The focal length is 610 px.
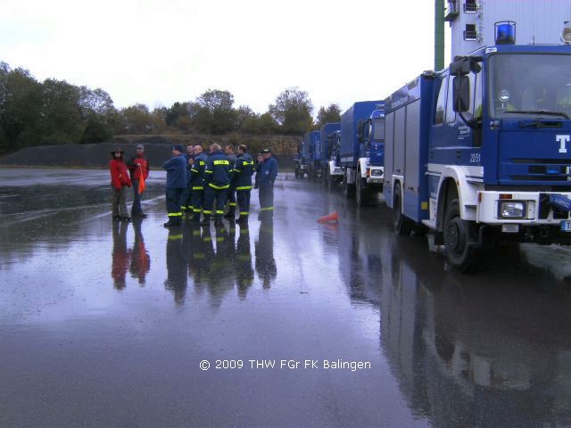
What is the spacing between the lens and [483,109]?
7.18 m

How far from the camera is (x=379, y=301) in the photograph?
6.70 m

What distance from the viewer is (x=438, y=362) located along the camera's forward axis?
15.8 ft

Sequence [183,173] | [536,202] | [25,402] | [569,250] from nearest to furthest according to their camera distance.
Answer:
[25,402], [536,202], [569,250], [183,173]

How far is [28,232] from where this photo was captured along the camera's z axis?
11883 mm

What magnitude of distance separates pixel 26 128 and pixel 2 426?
3183 inches

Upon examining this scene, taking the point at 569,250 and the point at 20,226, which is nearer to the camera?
the point at 569,250

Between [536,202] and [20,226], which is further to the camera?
[20,226]

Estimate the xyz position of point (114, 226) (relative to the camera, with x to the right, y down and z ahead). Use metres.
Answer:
(-3.63, 0.26, 12.93)

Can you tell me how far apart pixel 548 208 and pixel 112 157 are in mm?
9428

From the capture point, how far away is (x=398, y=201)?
11789 millimetres

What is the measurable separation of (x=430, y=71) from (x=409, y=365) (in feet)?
19.7

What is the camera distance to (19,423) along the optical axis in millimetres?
3688

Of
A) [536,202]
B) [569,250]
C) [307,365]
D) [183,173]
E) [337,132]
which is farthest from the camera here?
[337,132]

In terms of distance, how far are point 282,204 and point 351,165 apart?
333 centimetres

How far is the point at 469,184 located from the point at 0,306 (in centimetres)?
553

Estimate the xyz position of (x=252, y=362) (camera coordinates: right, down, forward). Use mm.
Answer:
(-253, 1155, 4730)

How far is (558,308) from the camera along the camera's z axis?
643 cm

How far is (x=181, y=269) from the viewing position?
833 cm

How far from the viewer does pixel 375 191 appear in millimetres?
18188

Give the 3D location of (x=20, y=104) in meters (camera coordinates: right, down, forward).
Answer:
(-33.21, -13.72, 76.38)

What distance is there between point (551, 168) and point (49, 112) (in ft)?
258

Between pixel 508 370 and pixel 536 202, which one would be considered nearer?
pixel 508 370
